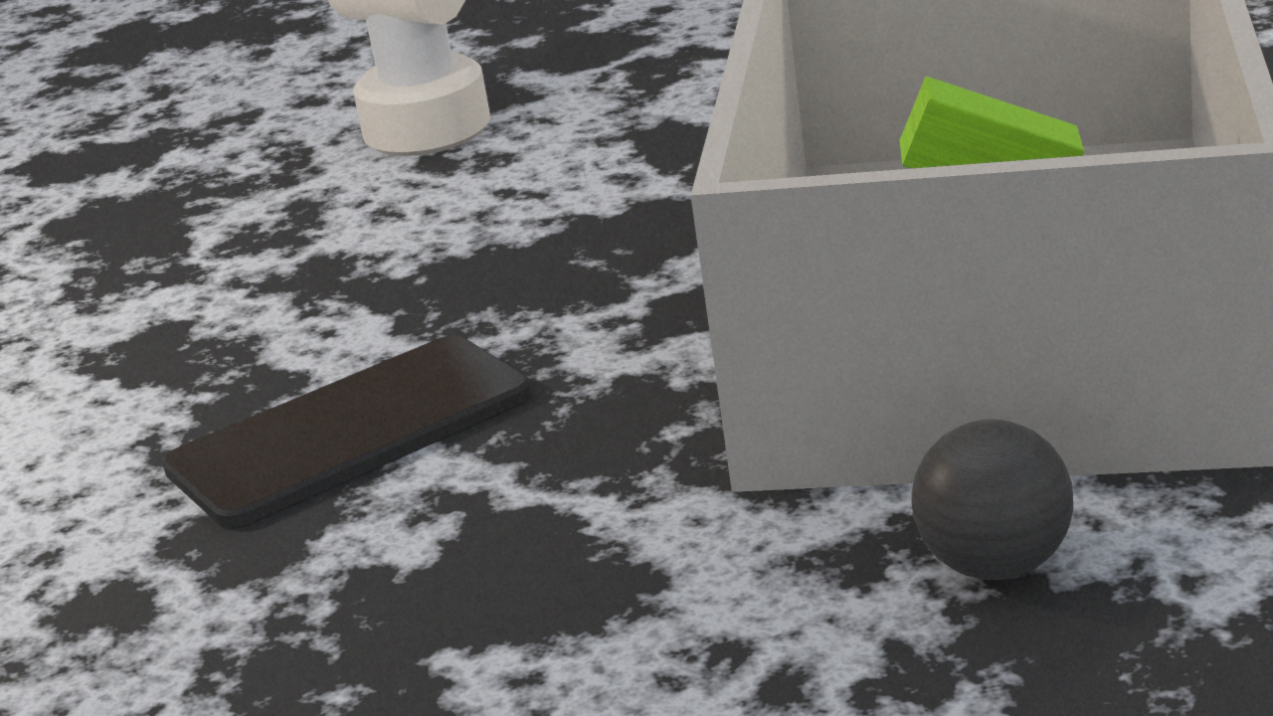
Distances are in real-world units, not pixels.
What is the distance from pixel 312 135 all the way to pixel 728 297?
49.0 cm

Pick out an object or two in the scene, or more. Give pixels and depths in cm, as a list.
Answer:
- block (979,130): 77.5 cm

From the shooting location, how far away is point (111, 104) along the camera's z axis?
4.191 ft

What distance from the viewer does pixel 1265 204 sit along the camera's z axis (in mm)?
710

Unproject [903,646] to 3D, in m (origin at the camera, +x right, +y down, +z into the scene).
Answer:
(0.086, 0.093, 0.693)

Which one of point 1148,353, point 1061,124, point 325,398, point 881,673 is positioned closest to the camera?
point 881,673

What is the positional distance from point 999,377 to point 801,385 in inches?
2.75

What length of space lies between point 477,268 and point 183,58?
424mm

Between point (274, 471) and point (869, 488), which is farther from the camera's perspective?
point (274, 471)

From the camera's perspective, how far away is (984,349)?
2.461 feet

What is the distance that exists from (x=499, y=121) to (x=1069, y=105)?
1.041 ft

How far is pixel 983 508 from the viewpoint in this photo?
2.257 ft

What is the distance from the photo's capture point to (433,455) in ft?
2.780

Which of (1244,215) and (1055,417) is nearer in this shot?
(1244,215)

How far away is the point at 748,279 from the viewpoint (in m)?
0.749

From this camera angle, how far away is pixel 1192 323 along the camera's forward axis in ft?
2.410

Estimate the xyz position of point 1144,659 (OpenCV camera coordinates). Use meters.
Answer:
(0.158, 0.094, 0.670)

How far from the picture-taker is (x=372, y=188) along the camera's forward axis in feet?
3.621
